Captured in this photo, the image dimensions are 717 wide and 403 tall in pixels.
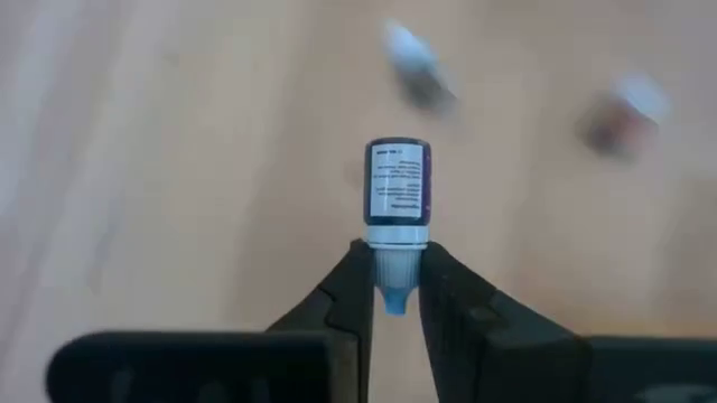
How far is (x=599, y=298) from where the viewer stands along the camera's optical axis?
0.684 ft

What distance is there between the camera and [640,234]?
0.215m

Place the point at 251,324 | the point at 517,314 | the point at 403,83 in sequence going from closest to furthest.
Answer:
the point at 517,314 < the point at 251,324 < the point at 403,83

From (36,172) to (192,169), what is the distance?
0.079m

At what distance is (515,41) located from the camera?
221 millimetres

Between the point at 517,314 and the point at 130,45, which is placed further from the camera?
the point at 130,45

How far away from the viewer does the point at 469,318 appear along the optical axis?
2.52 inches

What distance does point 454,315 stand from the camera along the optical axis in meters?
0.072

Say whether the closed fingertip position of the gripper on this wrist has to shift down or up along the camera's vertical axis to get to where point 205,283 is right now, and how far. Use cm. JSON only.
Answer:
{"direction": "down", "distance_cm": 2.4}

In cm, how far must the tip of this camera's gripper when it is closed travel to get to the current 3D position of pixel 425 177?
2.8

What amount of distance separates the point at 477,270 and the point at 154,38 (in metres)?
0.223

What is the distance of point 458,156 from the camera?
21.0 centimetres

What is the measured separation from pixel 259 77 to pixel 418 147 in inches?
5.52

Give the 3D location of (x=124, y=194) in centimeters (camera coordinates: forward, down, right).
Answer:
(19.0, -0.4, -12.3)

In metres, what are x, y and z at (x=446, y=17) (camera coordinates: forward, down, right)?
(0.219, -0.112, 0.053)

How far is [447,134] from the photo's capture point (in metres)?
0.211

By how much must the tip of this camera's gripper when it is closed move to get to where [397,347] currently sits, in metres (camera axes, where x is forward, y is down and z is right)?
(0.085, 0.060, 0.010)

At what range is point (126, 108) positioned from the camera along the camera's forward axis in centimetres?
19.6

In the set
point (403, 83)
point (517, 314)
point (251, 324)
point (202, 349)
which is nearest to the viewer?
point (202, 349)

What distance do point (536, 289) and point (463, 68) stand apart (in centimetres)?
13.5

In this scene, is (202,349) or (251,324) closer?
(202,349)

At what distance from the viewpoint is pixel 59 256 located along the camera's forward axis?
184 millimetres

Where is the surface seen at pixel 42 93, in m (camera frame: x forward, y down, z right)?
(0.192, -0.058, -0.169)

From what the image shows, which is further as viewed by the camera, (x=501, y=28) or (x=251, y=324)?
(x=501, y=28)

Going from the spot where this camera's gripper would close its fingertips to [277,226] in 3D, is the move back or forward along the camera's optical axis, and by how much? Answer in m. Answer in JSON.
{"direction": "forward", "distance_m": 0.087}

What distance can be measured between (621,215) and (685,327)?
75mm

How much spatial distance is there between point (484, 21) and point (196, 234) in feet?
0.684
